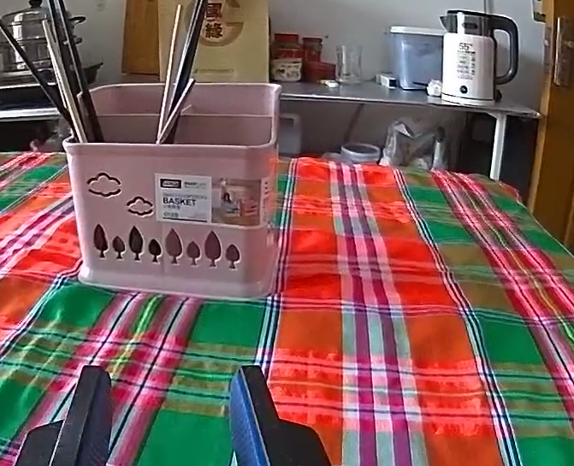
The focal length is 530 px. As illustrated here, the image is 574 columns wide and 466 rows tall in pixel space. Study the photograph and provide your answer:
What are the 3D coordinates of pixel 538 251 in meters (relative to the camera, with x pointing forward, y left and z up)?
(0.465, -0.244, -0.016)

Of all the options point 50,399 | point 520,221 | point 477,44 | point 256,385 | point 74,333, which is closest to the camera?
point 256,385

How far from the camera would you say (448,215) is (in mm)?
552

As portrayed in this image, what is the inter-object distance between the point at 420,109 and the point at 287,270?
1282 mm

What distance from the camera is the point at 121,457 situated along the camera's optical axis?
0.726 feet

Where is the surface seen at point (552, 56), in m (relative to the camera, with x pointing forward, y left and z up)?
(1.228, -0.733, 0.462)

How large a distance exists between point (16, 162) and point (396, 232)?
1.746 ft

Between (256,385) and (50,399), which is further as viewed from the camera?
(50,399)

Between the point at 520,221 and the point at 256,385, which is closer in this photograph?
the point at 256,385

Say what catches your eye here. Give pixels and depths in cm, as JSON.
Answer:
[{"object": "pink plastic utensil basket", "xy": [174, 229], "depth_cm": 35.6}, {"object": "plaid tablecloth", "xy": [427, 362], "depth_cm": 30.6}, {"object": "steel counter", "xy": [427, 100], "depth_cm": 128.2}, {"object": "white kettle", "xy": [475, 56], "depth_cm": 121.9}]

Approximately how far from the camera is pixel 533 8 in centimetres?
158.1

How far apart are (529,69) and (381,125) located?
1.990 ft

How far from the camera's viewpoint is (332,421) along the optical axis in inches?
10.08

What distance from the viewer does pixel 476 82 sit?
4.074ft

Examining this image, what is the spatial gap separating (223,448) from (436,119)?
1.530 meters

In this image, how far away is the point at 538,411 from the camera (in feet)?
0.867

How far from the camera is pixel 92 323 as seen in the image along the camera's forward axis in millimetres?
324

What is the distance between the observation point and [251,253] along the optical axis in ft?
1.185
